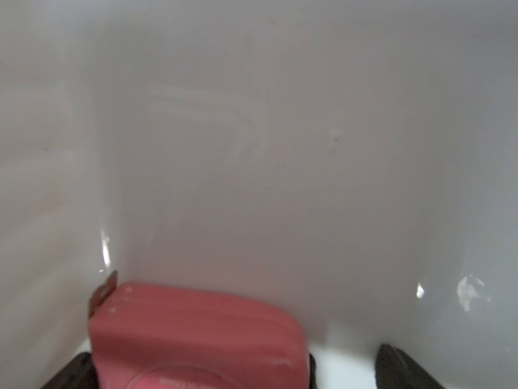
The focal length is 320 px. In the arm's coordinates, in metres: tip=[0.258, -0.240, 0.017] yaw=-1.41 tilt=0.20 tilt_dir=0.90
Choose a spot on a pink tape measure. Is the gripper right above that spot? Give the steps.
Pink tape measure: pixel (200, 347)
Going straight down, the gripper lands at: (241, 367)
Error right in the picture ≈ -0.008 m
Error up in the picture ≈ 0.018 m
Picture right, in the arm's axes = (cos(yaw), sin(yaw)) = (cos(-1.41), sin(-1.41)) = (0.160, -0.987)
Picture up, in the arm's axes = (-sin(yaw), cos(yaw)) = (0.987, 0.160)
Move = error right × picture right + error up × picture up = -0.008 × (0.160, -0.987) + 0.018 × (0.987, 0.160) = (0.016, 0.011) m
Goal = tip + move = (0.258, -0.240) + (0.016, 0.011) = (0.274, -0.229) m
Distance to move = √(0.016² + 0.011²) = 0.019 m
Lined up (within 0.02 m)? 0.019 < 0.02, so yes
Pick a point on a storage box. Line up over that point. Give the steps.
Storage box: pixel (234, 37)
Going straight down, the gripper lands at: (241, 367)
Error right in the picture ≈ -0.003 m
Error up in the picture ≈ 0.084 m
Picture right, in the arm's axes = (cos(yaw), sin(yaw)) = (cos(-1.41), sin(-1.41)) = (0.160, -0.987)
Picture up, in the arm's axes = (-sin(yaw), cos(yaw)) = (0.987, 0.160)
Move = error right × picture right + error up × picture up = -0.003 × (0.160, -0.987) + 0.084 × (0.987, 0.160) = (0.082, 0.016) m
Goal = tip + move = (0.258, -0.240) + (0.082, 0.016) = (0.340, -0.224) m
Distance to move = √(0.082² + 0.016²) = 0.084 m
Lined up before the move (within 0.02 m)? 0.084 ≥ 0.02, so no
